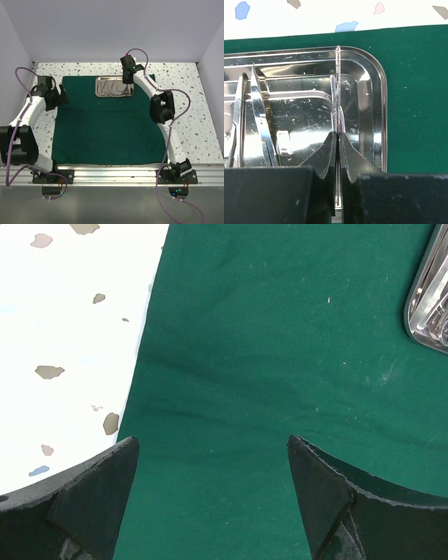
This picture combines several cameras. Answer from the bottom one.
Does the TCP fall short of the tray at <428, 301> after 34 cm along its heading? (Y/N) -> N.
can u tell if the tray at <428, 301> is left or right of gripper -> right
